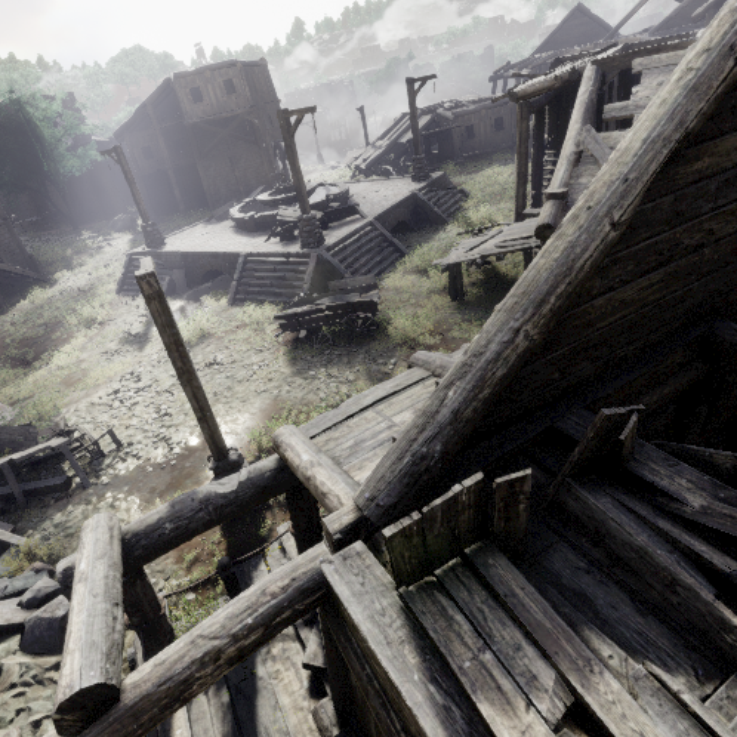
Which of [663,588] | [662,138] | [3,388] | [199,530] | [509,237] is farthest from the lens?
[3,388]

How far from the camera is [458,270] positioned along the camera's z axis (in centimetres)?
1453

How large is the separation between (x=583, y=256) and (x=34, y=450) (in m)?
11.4

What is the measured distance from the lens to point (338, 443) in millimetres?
5550

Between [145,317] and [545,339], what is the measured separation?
18.3 meters

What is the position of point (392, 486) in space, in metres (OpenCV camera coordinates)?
(0.18, 0.93, 3.86)

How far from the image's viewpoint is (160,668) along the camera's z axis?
342cm

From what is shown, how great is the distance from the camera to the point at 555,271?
3841 mm

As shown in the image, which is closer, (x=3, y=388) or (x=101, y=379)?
(x=101, y=379)

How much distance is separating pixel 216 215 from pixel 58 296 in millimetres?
9441

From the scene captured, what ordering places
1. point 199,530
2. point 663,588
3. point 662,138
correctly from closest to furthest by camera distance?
point 663,588 < point 662,138 < point 199,530

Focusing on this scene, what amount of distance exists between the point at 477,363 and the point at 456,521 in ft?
4.13

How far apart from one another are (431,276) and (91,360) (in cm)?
1241

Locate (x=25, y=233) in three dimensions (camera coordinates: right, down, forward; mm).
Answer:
(-31724, -12582, 41371)

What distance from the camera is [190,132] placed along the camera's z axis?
32510mm

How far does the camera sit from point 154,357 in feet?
51.0

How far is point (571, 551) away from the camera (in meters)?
3.71

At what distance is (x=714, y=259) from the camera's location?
5.19 metres

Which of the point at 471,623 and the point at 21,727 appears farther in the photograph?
the point at 21,727

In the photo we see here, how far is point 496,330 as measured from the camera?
389 cm

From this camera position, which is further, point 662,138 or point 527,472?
point 662,138

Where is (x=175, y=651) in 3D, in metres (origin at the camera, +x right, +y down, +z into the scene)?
(-1.43, 2.08, 3.49)

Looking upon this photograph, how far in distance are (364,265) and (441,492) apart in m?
14.8
